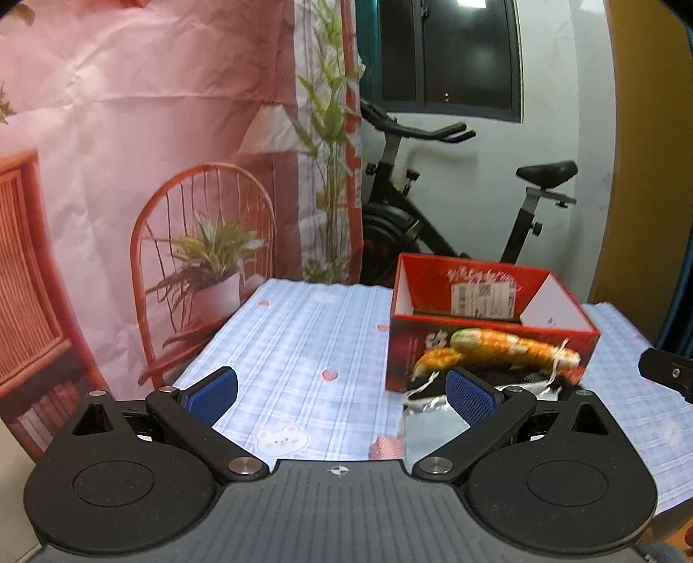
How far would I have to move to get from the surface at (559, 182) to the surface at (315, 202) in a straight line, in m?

0.814 m

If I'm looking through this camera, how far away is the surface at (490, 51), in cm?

Around 109.9 cm.

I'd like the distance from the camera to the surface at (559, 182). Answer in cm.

Its depth is about 85.8 cm.

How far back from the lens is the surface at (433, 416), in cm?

Depth: 32.0 cm.

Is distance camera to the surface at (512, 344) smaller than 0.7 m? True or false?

True.

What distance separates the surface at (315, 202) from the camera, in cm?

93.9 cm, roughly.

